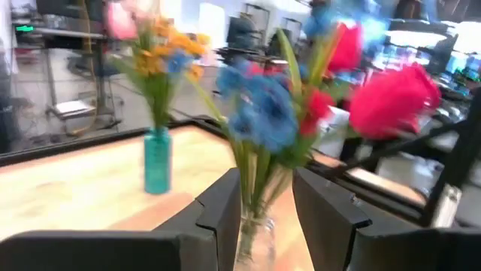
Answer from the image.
Measured left/right from the fingertips, the turquoise vase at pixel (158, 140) sits 172 mm left.
The along-axis distance from the fingertips to the turquoise vase works out to 338 mm.
